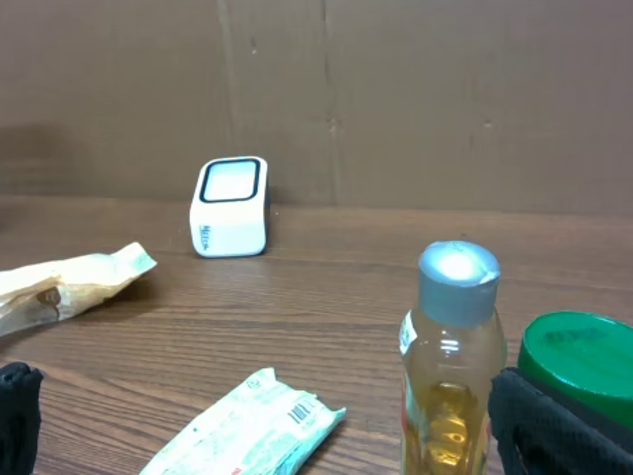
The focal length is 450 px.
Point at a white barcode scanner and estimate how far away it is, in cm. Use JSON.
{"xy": [232, 204], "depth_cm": 53.0}
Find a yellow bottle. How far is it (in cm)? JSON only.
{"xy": [453, 349], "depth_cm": 17.9}
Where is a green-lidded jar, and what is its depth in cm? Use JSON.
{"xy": [586, 352], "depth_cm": 23.3}
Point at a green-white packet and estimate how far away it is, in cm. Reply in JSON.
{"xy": [256, 434], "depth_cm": 28.0}
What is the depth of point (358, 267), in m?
0.489
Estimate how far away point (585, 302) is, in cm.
39.4
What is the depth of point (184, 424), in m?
0.322
